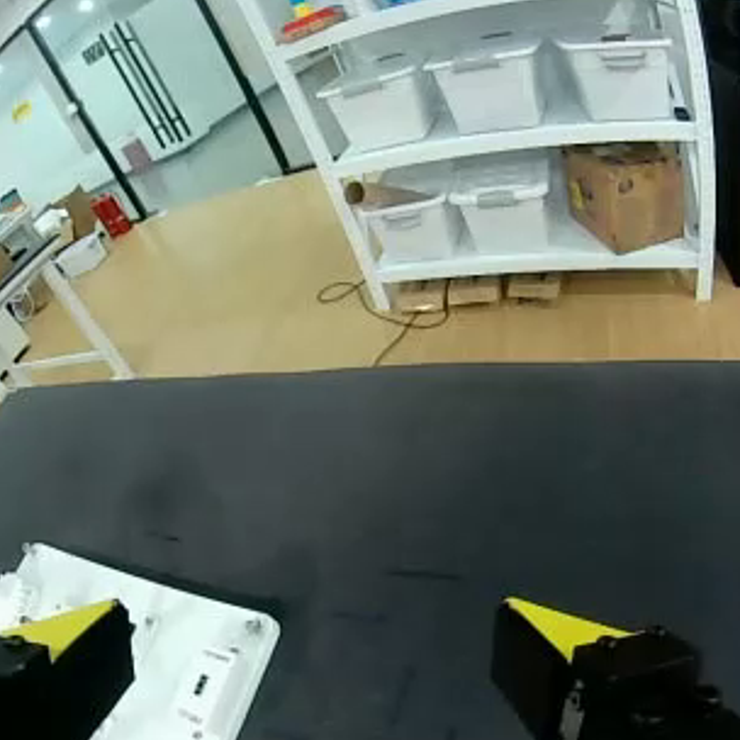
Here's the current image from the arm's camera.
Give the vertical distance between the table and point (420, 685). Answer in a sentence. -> Its height is 0.0 cm.
